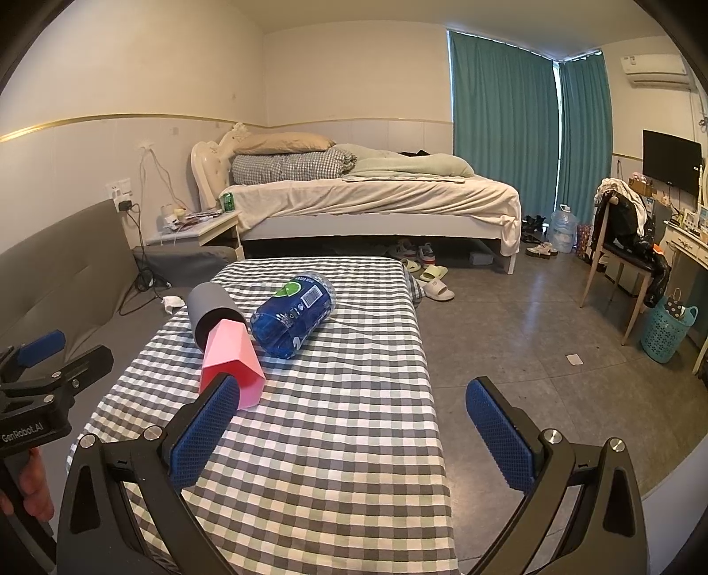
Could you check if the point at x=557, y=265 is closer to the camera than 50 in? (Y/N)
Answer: N
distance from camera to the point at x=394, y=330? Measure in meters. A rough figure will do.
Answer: 0.36 m from the camera.
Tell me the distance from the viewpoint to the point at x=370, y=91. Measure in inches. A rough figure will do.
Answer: 94 in from the camera.
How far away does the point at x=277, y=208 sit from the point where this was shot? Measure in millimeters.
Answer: The depth is 1597 mm.
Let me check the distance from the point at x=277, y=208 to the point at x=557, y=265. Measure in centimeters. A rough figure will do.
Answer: It's about 224 cm.
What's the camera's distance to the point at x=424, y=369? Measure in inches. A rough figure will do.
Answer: Roughly 11 in.
